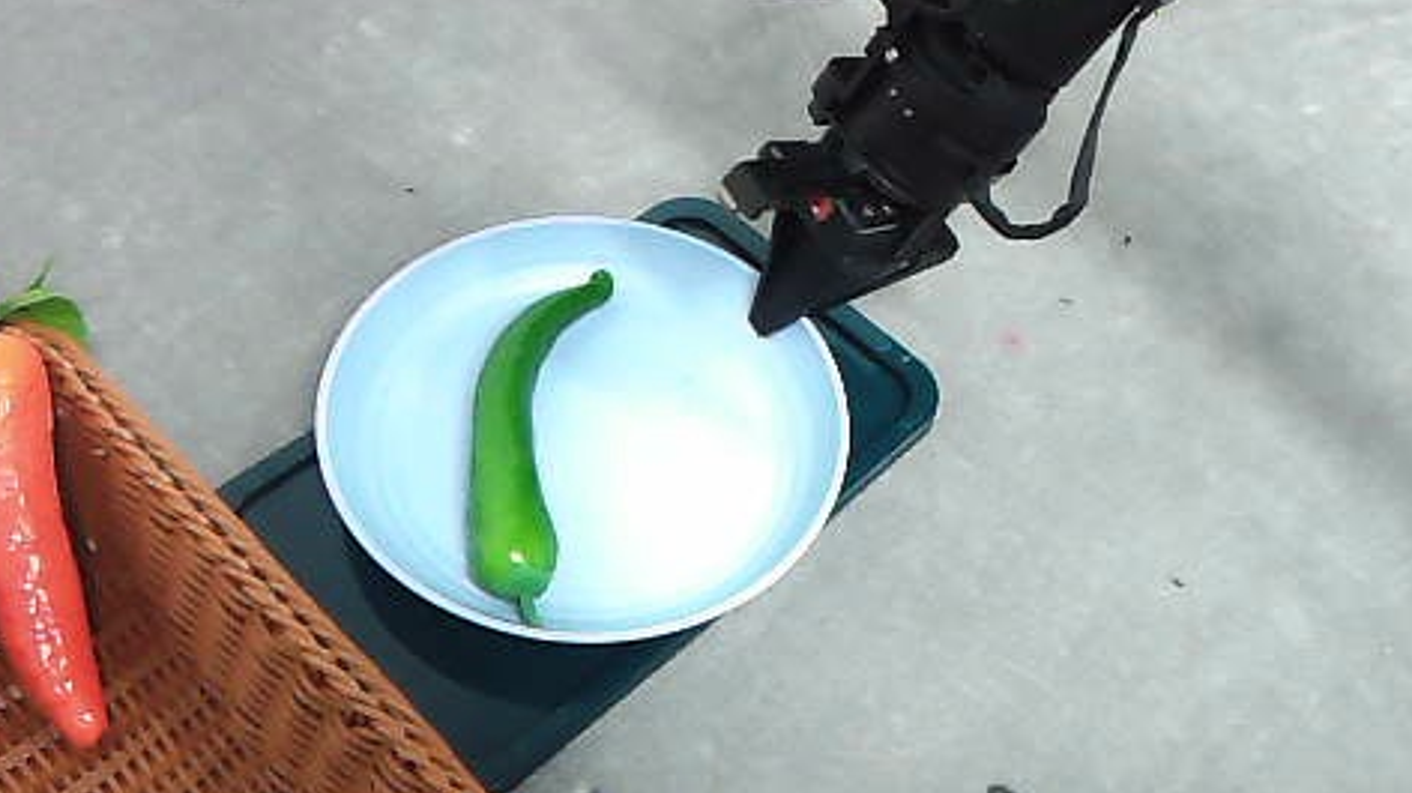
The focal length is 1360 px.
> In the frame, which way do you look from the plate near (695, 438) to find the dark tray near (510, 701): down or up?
down
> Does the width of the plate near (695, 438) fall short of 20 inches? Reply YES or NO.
YES
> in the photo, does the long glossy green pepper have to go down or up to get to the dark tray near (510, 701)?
down
